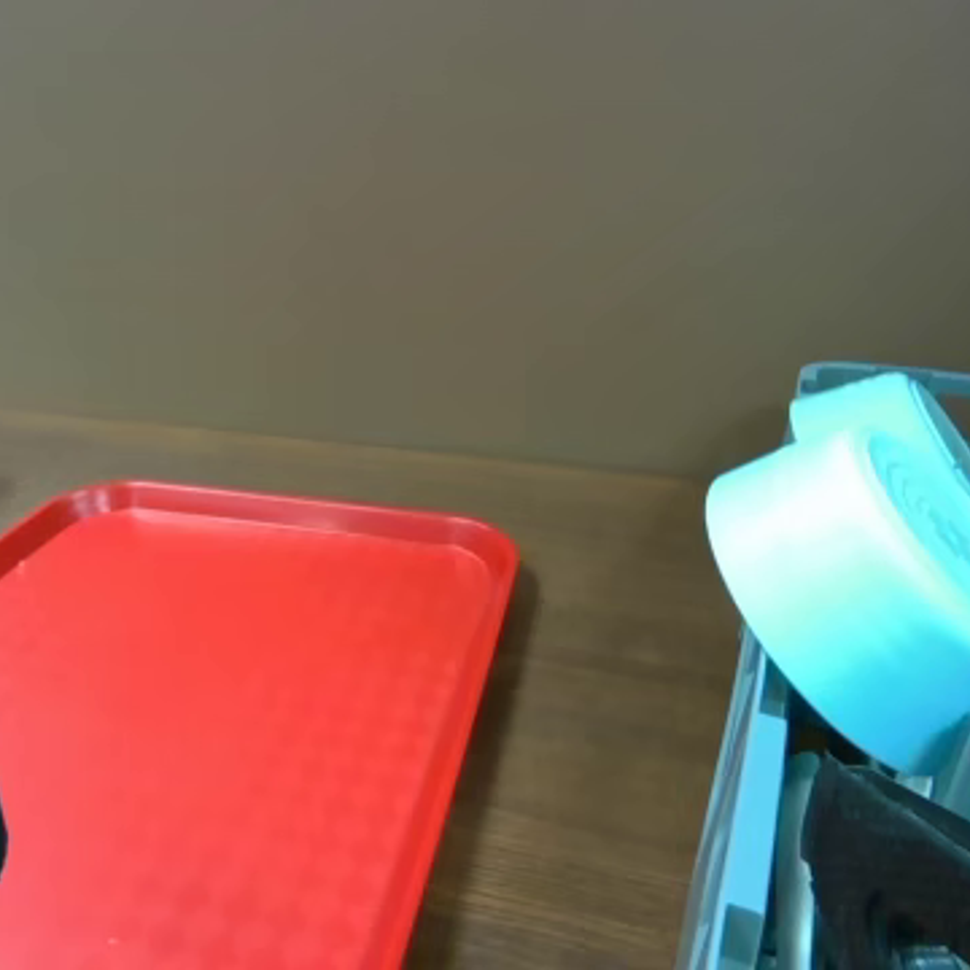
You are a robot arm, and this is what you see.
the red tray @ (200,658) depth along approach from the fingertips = 27.8 centimetres
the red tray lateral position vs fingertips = 10.0 centimetres left
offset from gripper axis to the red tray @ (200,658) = 10.0 centimetres left, 18.3 centimetres down
